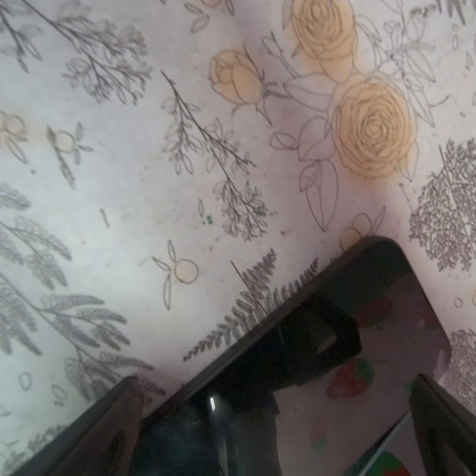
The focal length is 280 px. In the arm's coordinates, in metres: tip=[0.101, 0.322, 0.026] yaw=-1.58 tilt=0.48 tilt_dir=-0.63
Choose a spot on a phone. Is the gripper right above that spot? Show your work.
Phone: at (299, 398)
Where the gripper would land: (265, 375)
Offset right in the picture ≈ 0.014 m
Offset up in the picture ≈ -0.012 m
Picture right, in the arm's axes = (cos(yaw), sin(yaw)) = (cos(-1.58), sin(-1.58)) = (-0.009, -1.000)
Picture up, in the arm's axes = (-sin(yaw), cos(yaw)) = (1.000, -0.009)
Move = offset right * picture right + offset up * picture up = 0.014 * (-0.009, -1.000) + (-0.012) * (1.000, -0.009) = (-0.012, -0.014) m
Goal = tip + move = (0.101, 0.322) + (-0.012, -0.014) = (0.089, 0.308) m
Length of the move = sqrt((-0.012)^2 + (-0.014)^2) = 0.018 m
Lined up (within 0.02 m)? 0.018 < 0.02, so yes
